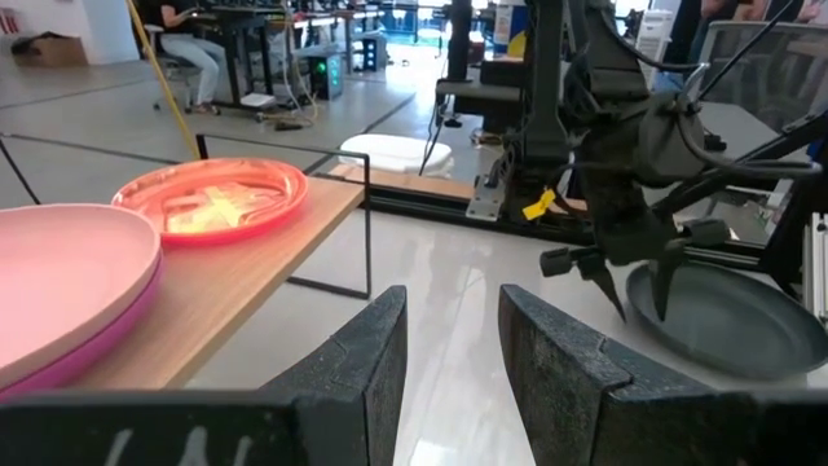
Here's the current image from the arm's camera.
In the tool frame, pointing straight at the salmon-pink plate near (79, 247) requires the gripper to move down.
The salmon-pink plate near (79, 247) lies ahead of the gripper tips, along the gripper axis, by 195 millimetres.
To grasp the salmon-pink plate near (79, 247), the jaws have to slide left.
